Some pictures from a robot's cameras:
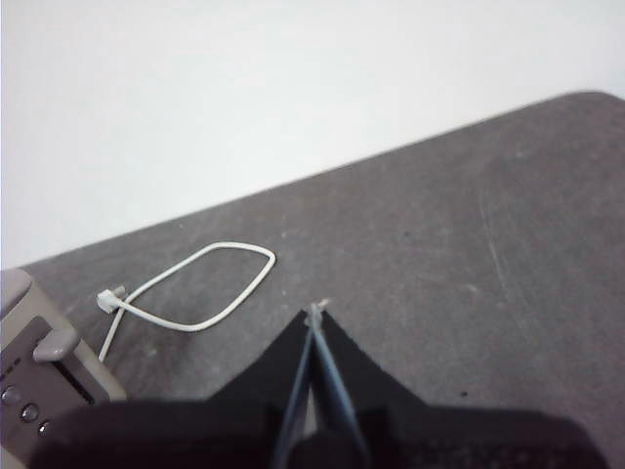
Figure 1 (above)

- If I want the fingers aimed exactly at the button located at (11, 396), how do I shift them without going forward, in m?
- Slide 0.222 meters to the left and 0.152 meters down.
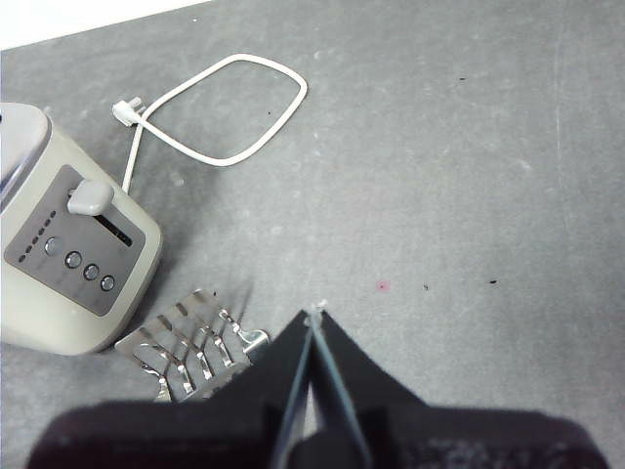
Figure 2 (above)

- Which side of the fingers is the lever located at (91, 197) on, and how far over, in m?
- About 0.168 meters to the left.
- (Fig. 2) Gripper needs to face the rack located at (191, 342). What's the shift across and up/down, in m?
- 0.111 meters to the left and 0.154 meters down, then it's aligned.
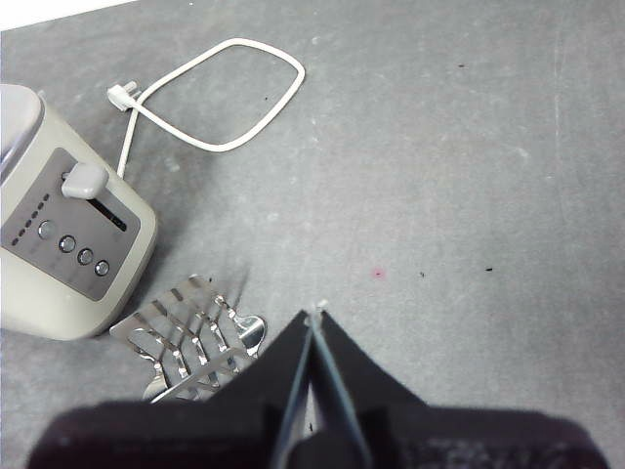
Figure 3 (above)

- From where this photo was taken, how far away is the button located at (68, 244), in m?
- Somewhere near 0.335 meters.
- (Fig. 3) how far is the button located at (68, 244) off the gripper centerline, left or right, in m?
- About 0.190 meters to the left, I think.
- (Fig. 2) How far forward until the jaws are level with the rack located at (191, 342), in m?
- Close to 0.206 meters.
